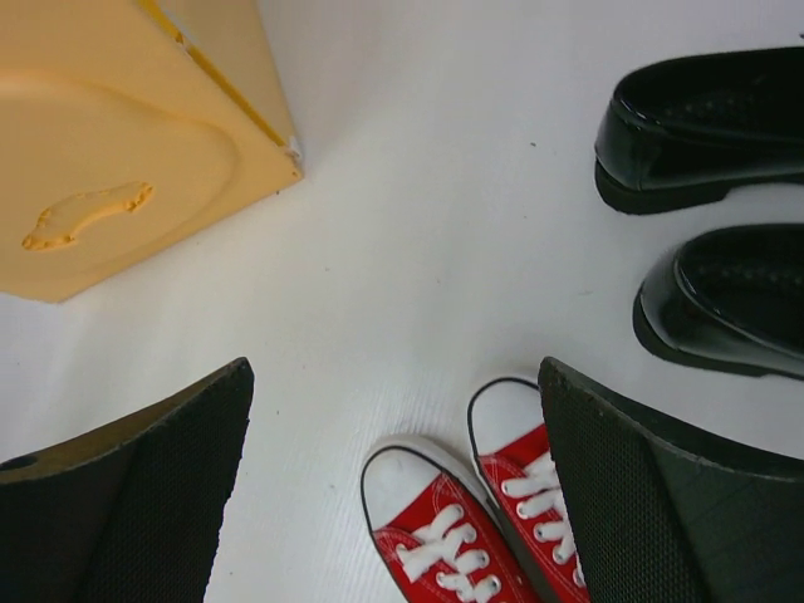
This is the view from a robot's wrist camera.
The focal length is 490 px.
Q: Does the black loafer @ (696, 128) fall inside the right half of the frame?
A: yes
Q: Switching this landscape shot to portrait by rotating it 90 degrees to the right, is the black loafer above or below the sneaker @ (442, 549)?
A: below
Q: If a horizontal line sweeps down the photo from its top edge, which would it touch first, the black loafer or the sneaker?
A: the black loafer
